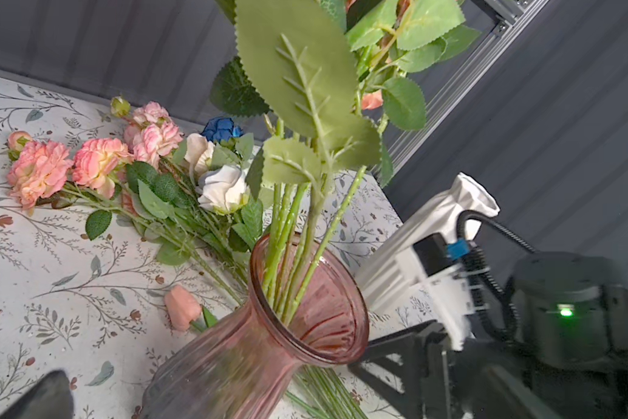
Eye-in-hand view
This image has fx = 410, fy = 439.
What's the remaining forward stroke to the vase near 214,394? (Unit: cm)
~13.6 centimetres.
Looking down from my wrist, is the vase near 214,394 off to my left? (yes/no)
Yes.
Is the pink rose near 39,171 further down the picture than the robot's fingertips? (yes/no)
No.
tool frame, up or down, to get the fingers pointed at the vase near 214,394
Down.
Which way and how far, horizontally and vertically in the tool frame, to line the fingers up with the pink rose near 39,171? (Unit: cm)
23.9 centimetres to the left / 11.4 centimetres down.
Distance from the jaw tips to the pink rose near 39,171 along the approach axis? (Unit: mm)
~318 millimetres.
